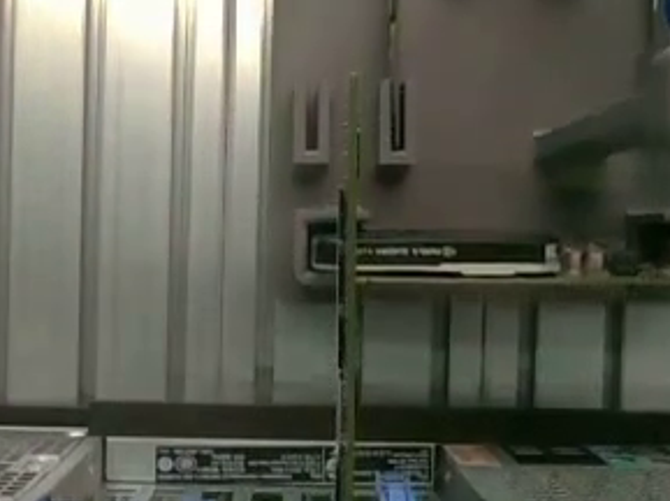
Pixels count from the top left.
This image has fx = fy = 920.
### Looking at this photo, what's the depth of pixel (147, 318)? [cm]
40.6 cm

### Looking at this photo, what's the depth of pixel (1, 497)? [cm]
28.5 cm

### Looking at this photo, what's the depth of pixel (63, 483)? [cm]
31.2 cm

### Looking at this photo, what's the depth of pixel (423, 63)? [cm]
40.8 cm

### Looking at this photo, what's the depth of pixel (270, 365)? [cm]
40.9 cm

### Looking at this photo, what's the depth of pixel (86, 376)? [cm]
40.3 cm

